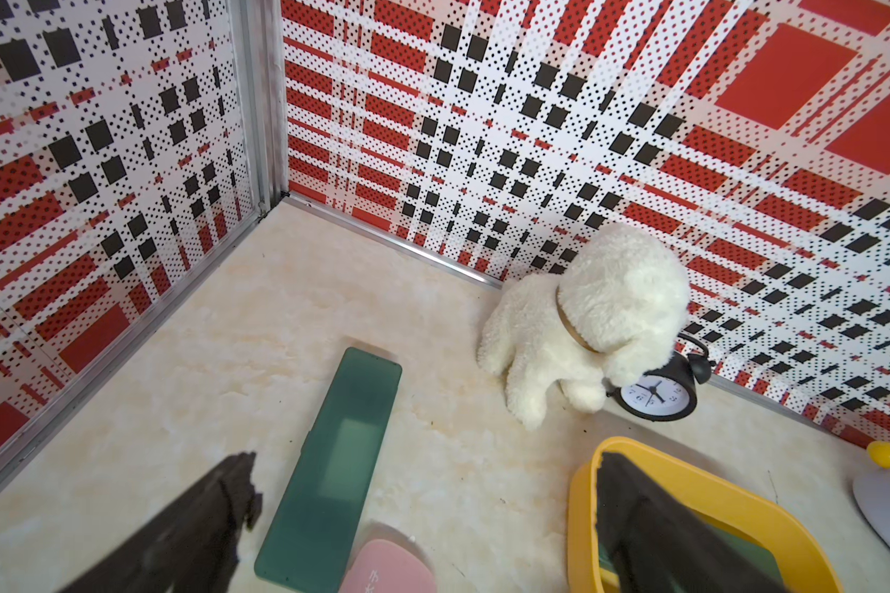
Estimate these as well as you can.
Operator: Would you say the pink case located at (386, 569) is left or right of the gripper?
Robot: left
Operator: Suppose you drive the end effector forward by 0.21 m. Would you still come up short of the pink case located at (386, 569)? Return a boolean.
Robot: false
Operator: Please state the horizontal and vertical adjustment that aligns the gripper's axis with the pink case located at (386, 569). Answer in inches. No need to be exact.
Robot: left 1 in, then down 10 in
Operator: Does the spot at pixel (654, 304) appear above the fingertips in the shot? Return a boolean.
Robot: true
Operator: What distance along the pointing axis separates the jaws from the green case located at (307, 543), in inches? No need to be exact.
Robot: 4 in
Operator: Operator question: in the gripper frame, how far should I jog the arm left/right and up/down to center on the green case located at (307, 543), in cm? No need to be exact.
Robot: left 9 cm, then down 23 cm
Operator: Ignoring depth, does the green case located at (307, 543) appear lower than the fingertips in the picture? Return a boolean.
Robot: true
